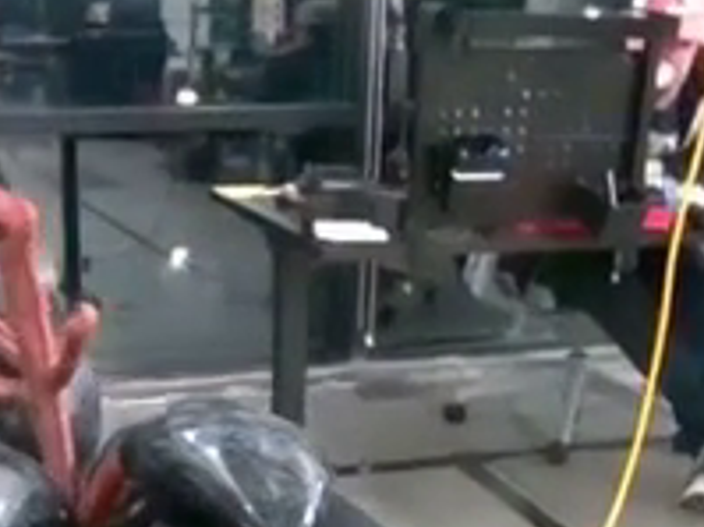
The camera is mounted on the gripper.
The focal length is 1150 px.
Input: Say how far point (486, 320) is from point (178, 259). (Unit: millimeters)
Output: 941 millimeters
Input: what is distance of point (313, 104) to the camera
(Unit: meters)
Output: 3.532 meters
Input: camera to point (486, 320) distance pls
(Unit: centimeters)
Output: 350.0 centimeters
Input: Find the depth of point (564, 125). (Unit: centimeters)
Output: 218.7 centimeters
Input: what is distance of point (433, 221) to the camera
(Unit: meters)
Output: 2.121 meters
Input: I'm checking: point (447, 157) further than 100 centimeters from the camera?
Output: yes
